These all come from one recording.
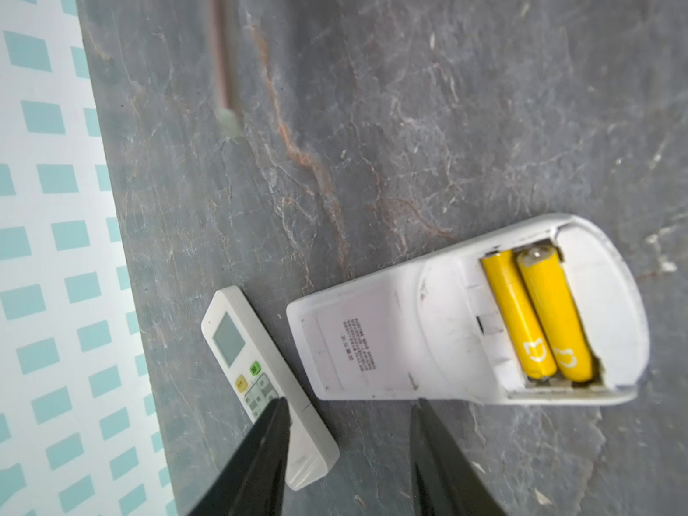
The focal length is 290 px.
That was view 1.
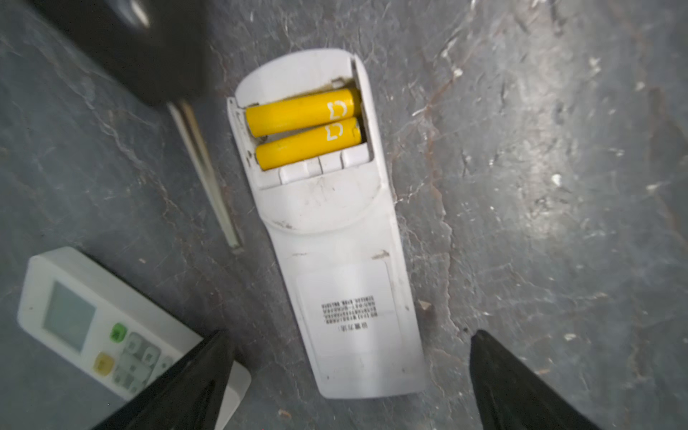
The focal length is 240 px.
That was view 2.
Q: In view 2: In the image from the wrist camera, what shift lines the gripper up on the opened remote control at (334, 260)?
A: left by 0.2 in, then up by 0.9 in
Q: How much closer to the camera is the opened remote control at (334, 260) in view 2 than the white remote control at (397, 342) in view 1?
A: 1.0 in
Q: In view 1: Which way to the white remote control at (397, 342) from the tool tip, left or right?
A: right
